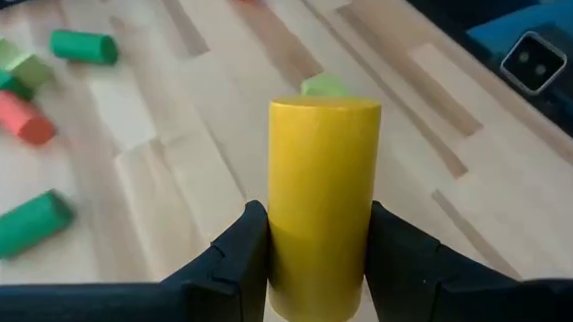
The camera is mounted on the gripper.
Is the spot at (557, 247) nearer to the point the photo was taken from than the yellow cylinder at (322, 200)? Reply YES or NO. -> NO.
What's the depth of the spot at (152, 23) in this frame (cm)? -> ~38.6 centimeters.
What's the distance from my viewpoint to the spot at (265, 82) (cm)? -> ~33.4 centimeters.
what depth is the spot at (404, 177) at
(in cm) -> ~27.7 centimeters.
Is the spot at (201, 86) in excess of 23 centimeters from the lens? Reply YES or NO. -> YES.
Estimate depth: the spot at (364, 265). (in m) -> ~0.097 meters.
